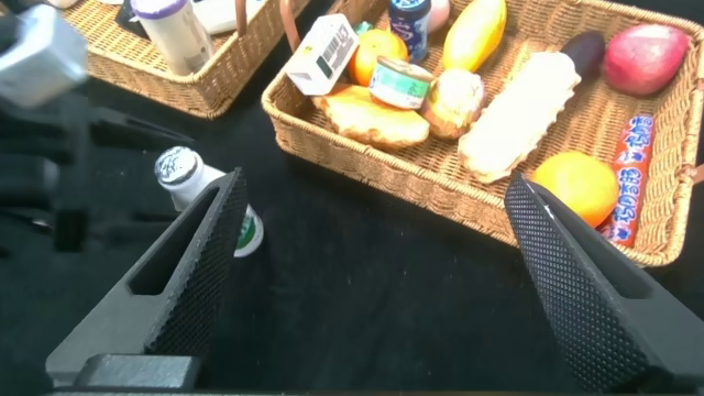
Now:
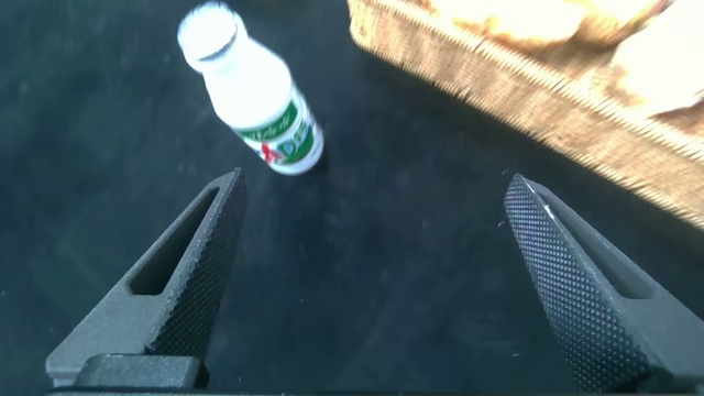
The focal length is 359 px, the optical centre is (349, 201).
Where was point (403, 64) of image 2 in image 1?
[319, 162]
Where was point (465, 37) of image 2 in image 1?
[357, 144]
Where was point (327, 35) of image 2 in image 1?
[257, 145]
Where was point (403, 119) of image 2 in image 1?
[323, 203]
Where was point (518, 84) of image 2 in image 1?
[397, 171]
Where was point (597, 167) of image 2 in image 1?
[464, 221]
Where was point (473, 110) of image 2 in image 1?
[374, 190]
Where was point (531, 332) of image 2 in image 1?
[439, 351]
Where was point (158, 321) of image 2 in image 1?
on the gripper
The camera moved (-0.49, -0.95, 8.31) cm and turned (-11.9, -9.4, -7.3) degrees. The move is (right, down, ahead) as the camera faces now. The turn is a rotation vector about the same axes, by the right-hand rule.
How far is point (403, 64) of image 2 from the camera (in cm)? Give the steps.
Same point in image 1: (319, 162)
Lens distortion: small
Without the rotation = (319, 162) rotated by (11.9, 9.4, 7.3) degrees = (388, 84)
Parallax in y = 84 - 64 = 20 px
Pixels from centre = 84 - 201 = -117 px
Depth = (focal length * move down - pixels from centre * move ahead) / parallax = (359 * (-0.95) - (-117) * 8.31) / 20 = (-341.05 - (-972.27)) / 20 = 631.22 / 20 = 31.6 cm
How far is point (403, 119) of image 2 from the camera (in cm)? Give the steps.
Same point in image 1: (323, 203)
Lens distortion: small
Without the rotation = (323, 203) rotated by (11.9, 9.4, 7.3) degrees = (387, 128)
Parallax in x = 387 - 403 = -16 px
Pixels from centre = 387 - 349 = 38 px
Depth = (focal length * move right - pixels from centre * move ahead) / parallax = (359 * (-0.49) - 38 * 8.31) / (-16) = (-175.91 - 315.78) / (-16) = -491.69 / (-16) = 30.7 cm
